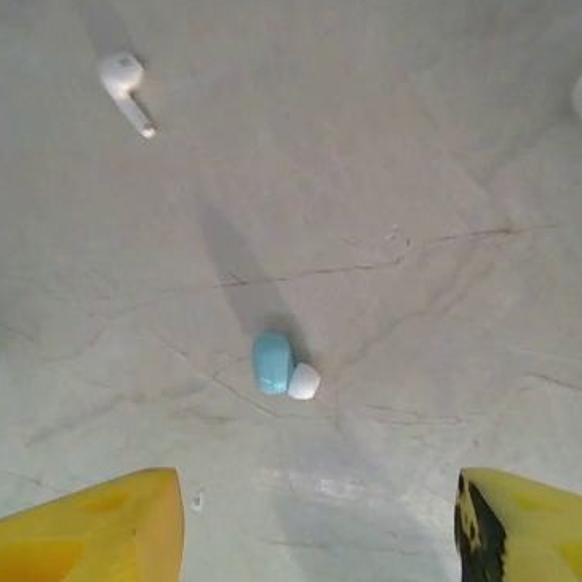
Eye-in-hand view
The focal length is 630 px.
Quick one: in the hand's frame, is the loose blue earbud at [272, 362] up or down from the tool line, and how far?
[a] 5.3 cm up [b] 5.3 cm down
b
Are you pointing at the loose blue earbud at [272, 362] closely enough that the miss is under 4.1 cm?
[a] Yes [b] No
b
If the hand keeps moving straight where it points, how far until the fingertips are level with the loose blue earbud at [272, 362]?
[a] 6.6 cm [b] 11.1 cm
b
